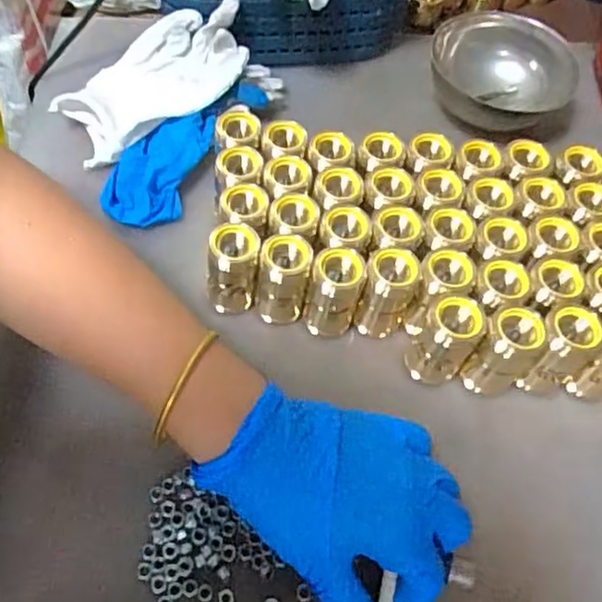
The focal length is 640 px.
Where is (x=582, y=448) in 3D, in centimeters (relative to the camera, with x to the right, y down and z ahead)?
(15.9, 8.4, 39.5)

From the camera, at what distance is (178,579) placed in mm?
334

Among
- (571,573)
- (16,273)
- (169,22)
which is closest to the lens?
(16,273)

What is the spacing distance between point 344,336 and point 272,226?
91mm

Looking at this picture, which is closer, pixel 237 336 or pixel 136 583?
pixel 136 583

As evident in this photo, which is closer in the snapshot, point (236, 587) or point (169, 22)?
point (236, 587)

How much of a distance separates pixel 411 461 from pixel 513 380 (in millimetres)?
100

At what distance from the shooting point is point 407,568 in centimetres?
32.1

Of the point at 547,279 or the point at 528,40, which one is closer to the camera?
the point at 547,279

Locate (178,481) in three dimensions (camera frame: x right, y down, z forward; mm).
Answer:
(-70, 100, 358)

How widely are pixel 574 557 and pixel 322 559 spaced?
14.5cm

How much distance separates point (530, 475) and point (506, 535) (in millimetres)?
38

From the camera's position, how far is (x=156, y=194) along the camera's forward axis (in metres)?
0.445

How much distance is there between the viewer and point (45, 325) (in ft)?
1.005

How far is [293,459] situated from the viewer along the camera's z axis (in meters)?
0.315

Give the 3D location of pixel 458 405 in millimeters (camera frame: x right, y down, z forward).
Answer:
(91, 61, 399)

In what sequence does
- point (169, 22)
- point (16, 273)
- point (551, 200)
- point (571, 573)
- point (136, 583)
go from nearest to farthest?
point (16, 273) → point (136, 583) → point (571, 573) → point (551, 200) → point (169, 22)

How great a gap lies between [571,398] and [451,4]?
1.219 feet

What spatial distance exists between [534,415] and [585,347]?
0.051 metres

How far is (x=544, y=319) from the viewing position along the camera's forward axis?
0.380 metres

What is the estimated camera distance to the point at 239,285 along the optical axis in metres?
0.406

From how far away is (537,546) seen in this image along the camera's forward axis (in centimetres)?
36.8

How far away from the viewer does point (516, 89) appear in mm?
557
